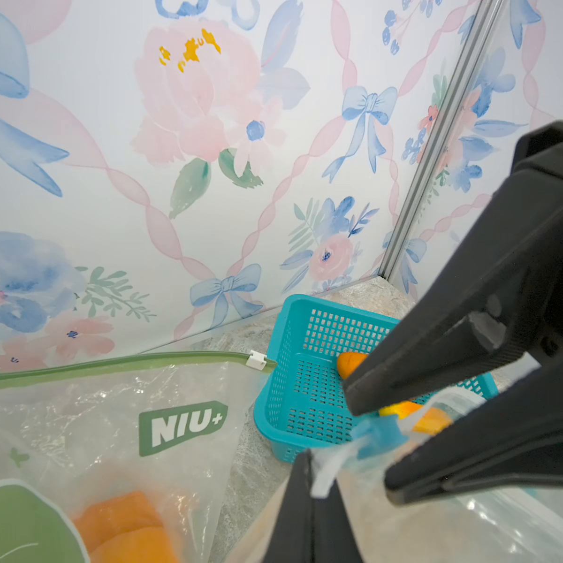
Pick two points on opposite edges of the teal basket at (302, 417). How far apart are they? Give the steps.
Actual size ≈ 25.6 cm
Opposite edges: (283, 461), (343, 305)
Apparent size = √((343 - 283)² + (461 - 305)²) = 167 px
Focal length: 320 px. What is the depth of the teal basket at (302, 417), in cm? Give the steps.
Depth = focal length × actual size / apparent size = 320 × 25.6 / 167 = 49.1 cm
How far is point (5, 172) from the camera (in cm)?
31.5
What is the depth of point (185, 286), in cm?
53.1
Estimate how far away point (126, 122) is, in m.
0.362
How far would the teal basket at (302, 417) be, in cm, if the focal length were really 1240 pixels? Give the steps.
Depth = focal length × actual size / apparent size = 1240 × 25.6 / 167 = 190.1 cm
